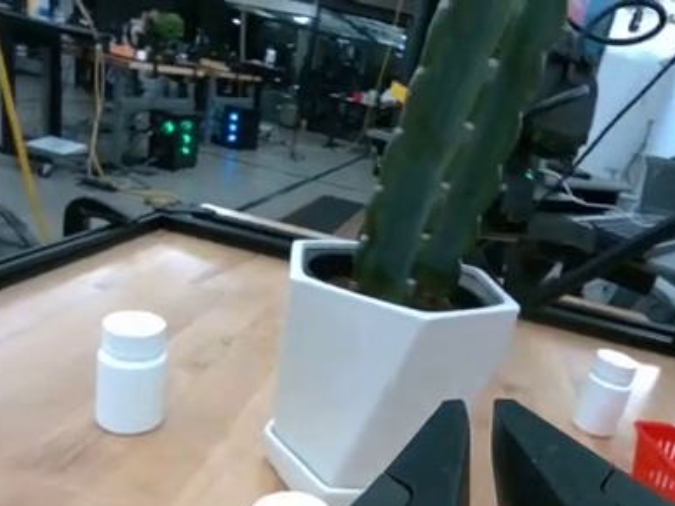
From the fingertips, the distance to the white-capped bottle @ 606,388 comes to 0.409 metres.
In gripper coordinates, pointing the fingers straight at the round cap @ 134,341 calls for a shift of 0.184 metres to the left and 0.072 metres down.
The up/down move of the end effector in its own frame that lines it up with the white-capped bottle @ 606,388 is 0.168 metres down.
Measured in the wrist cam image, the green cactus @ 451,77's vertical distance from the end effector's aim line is 0.073 metres up.
